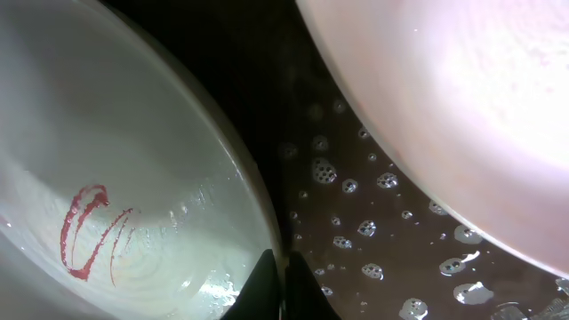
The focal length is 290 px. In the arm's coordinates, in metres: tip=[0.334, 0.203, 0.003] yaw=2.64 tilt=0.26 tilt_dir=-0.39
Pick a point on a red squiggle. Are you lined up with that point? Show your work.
Red squiggle: pixel (81, 273)
Where the gripper would land: (287, 248)
Offset right in the picture ≈ -0.102 m
Offset up in the picture ≈ -0.037 m
Picture right, in the arm's axes = (cos(yaw), sin(yaw)) = (cos(2.64), sin(2.64)) = (-0.877, 0.481)
Picture up, in the arm's axes = (-sin(yaw), cos(yaw)) = (-0.481, -0.877)
Move = offset right × picture right + offset up × picture up = -0.102 × (-0.877, 0.481) + (-0.037) × (-0.481, -0.877) = (0.107, -0.017) m
Goal = tip + move = (0.334, 0.203) + (0.107, -0.017) = (0.441, 0.186) m
Distance to move = √(0.107² + (-0.017)²) = 0.108 m
Lined up (within 0.02 m)? 0.108 ≥ 0.02, so no
